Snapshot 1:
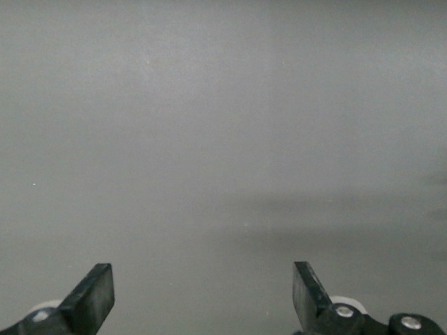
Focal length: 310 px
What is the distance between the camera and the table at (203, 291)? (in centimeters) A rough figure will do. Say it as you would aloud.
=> Fifty-eight centimetres.
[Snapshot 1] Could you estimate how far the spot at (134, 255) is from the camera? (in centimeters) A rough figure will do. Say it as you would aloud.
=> Fifty-seven centimetres.
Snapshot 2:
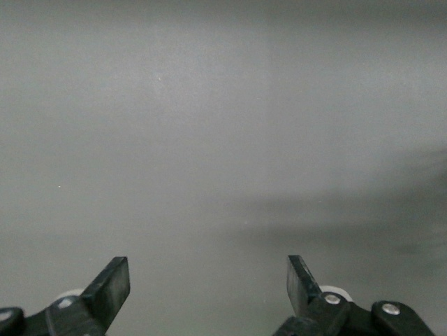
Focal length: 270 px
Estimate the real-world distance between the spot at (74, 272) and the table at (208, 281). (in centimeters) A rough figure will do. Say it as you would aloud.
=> Twenty-nine centimetres.
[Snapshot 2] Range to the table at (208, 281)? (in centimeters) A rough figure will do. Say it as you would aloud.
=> Fifty-eight centimetres.
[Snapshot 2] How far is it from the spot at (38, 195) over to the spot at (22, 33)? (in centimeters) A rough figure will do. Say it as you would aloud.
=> Thirty-one centimetres.
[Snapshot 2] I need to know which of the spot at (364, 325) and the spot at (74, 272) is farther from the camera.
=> The spot at (74, 272).
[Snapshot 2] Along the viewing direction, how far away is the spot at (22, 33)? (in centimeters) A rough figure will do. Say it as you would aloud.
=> Fifty-one centimetres.
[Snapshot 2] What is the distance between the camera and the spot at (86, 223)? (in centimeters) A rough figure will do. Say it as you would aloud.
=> Fifty-six centimetres.
